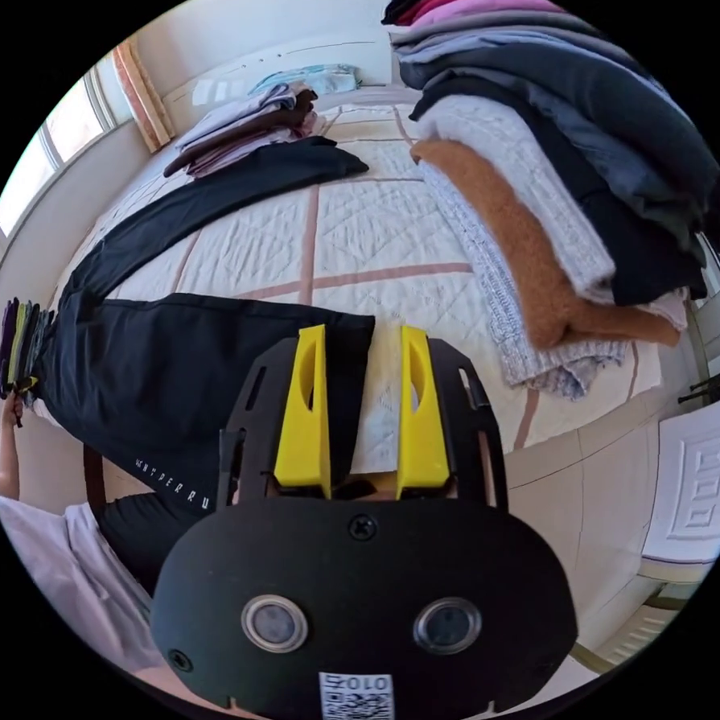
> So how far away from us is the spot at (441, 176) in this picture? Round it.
0.19 metres
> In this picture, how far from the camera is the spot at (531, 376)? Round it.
0.13 metres
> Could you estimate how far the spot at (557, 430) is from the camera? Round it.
0.17 metres
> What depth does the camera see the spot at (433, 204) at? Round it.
0.23 metres
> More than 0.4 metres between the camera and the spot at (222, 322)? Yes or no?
no
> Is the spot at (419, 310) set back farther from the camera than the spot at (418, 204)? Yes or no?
no
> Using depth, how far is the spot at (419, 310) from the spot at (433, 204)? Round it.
0.17 metres
